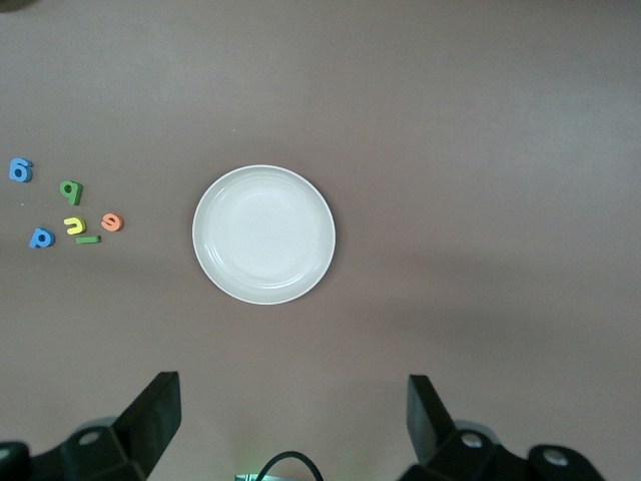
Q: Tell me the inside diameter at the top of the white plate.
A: 18.8cm
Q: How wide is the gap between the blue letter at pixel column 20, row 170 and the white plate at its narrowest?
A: 23.8cm
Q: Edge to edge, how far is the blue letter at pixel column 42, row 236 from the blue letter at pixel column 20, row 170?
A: 6.6cm
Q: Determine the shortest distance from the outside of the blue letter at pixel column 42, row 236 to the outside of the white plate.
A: 21.1cm
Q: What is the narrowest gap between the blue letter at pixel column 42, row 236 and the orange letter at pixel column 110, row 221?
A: 7.4cm
